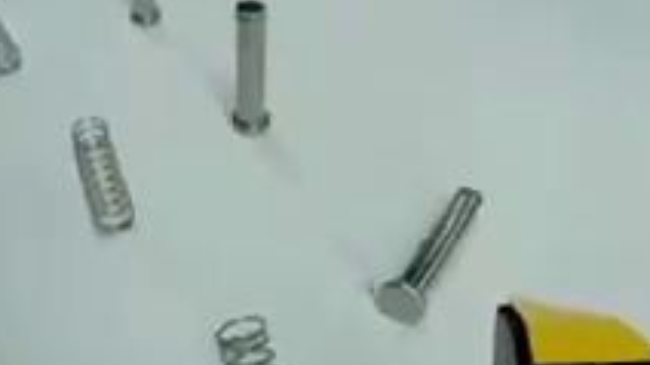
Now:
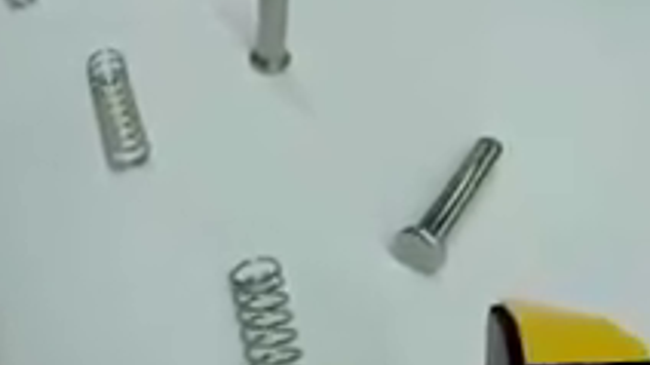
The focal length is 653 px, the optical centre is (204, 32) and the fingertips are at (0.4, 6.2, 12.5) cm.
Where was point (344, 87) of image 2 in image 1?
[326, 142]
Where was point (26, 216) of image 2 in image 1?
[16, 278]
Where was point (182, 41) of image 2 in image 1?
[164, 104]
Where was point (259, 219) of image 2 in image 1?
[243, 278]
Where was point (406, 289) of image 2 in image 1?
[389, 340]
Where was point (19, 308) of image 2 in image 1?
[16, 362]
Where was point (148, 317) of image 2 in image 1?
out of view
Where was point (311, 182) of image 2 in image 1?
[293, 240]
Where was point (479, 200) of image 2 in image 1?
[460, 251]
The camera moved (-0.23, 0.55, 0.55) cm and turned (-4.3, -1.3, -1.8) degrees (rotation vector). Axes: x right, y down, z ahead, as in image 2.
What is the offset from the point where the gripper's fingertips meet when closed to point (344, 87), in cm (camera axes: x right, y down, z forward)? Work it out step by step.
In image 1: (326, 142)
Lens distortion: too large to triangulate
Estimated depth ≈ 25.7 cm
Right of the camera = (x - centre x) · depth / focal length = (344 - 204) · 25.7 / 653 = 5.5 cm
Down from the camera = (y - centre y) · depth / focal length = (87 - 32) · 25.7 / 653 = 2.2 cm
From the fingertips = (right, down, depth) - fingertips = (5.5, 2.2, 25.7) - (0.4, 6.2, 12.5) = (5.1, -4.0, 13.2) cm
If I closed now, would that point be between the fingertips? no
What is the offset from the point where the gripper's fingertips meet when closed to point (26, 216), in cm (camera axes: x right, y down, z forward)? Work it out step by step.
In image 1: (16, 278)
Lens distortion: too large to triangulate
Estimated depth ≈ 20.8 cm
Right of the camera ≈ -6.0 cm
Down from the camera ≈ 6.2 cm
From the fingertips = (right, down, depth) - fingertips = (-6.0, 6.2, 20.8) - (0.4, 6.2, 12.5) = (-6.4, 0.0, 8.3) cm
If I closed now, would that point be between the fingertips? no
